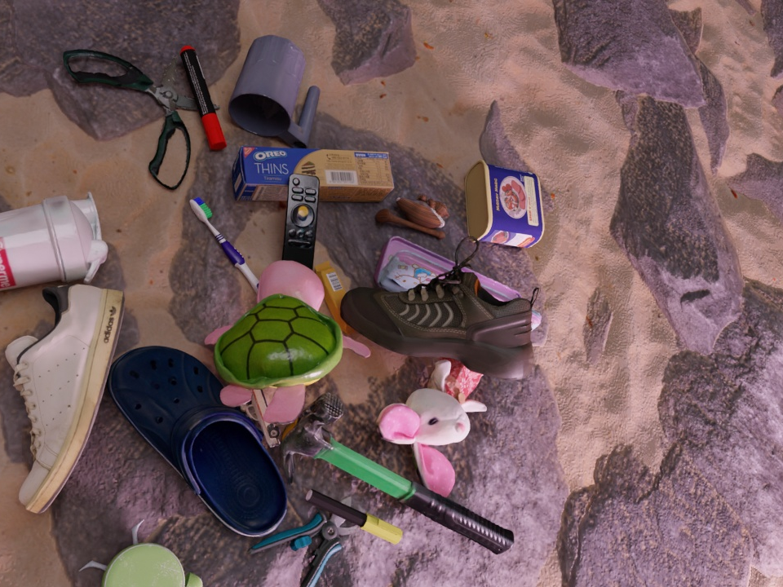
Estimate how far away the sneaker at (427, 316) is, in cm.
87.1
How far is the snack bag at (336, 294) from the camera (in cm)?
95.2
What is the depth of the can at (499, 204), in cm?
106.8
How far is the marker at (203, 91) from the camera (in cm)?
97.4
